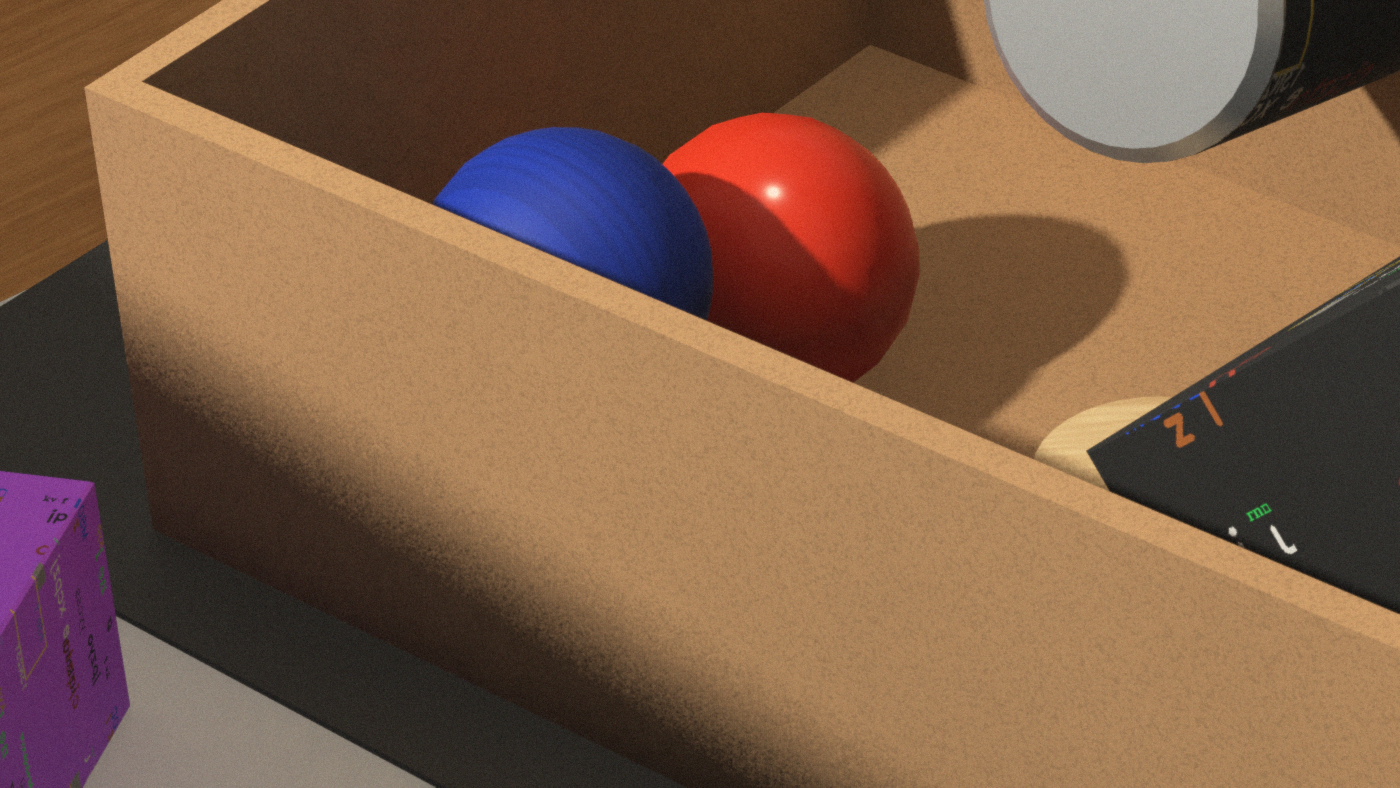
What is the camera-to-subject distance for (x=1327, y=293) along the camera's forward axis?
138.5 centimetres

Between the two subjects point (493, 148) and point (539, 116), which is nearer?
point (493, 148)

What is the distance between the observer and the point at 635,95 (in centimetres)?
141.9

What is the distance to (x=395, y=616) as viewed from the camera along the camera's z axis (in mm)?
1298

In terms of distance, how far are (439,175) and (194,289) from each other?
0.331 feet

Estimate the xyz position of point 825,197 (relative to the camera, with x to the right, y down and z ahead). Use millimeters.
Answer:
(28, -44, 1324)

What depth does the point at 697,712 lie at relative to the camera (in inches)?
48.83

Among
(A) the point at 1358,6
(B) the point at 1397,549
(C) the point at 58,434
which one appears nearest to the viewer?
(B) the point at 1397,549

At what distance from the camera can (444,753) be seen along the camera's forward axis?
4.172ft

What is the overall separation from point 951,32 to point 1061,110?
20.2 cm

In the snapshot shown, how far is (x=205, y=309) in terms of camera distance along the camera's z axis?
4.227ft

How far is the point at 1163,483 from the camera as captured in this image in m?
1.21

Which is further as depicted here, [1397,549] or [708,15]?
[708,15]

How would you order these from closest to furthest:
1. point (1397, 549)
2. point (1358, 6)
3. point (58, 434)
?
1. point (1397, 549)
2. point (1358, 6)
3. point (58, 434)

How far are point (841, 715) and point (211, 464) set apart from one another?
7.23 inches

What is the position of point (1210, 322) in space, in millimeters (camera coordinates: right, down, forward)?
(120, -17, 1379)

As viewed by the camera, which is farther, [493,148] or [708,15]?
[708,15]

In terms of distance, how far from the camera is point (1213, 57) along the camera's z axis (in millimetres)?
1244

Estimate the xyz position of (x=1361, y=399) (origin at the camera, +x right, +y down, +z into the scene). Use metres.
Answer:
(0.131, 0.001, 1.165)

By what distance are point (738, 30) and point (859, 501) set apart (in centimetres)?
29.7

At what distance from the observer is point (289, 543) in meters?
1.31

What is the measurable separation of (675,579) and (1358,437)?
0.490 ft

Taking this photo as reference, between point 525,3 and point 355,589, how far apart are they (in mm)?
156
